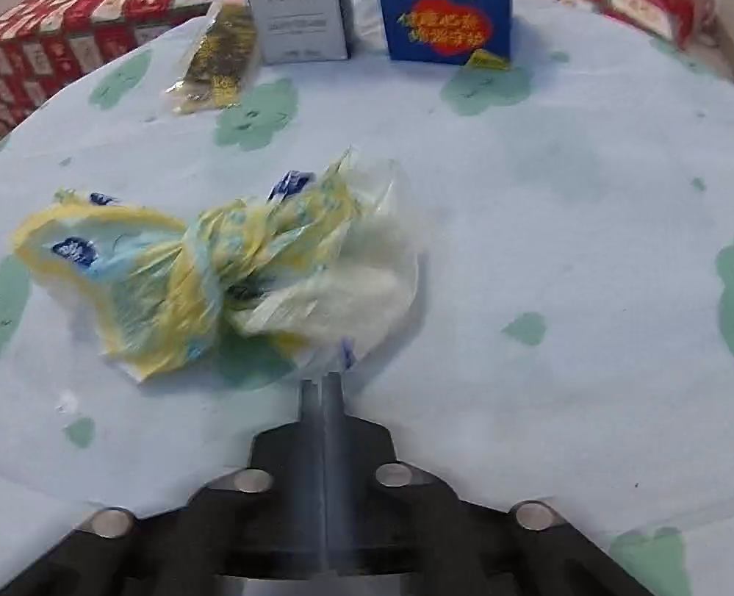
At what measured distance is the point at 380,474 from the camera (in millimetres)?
80

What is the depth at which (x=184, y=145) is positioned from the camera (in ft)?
0.684

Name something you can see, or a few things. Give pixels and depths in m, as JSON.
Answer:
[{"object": "dark packet", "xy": [219, 59], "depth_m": 0.237}, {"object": "crumpled yellow bag", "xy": [228, 278], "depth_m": 0.124}]

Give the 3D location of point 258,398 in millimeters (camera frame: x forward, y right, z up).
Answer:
(133, -32, -31)

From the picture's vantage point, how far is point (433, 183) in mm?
174

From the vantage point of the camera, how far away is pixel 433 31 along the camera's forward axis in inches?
8.43

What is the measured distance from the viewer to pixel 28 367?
0.472 ft

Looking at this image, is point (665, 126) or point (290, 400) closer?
point (290, 400)

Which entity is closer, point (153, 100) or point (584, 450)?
point (584, 450)

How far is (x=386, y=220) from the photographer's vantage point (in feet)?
0.449

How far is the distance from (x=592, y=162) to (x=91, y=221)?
0.634ft

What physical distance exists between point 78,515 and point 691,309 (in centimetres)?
21.5

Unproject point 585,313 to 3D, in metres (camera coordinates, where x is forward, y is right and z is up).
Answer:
(0.136, 0.072, -0.006)

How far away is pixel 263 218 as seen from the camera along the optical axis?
0.127 meters

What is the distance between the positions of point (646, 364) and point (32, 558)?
208 millimetres

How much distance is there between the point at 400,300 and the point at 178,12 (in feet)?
1.678

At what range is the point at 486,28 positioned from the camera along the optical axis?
20.3cm

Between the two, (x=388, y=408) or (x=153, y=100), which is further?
(x=153, y=100)
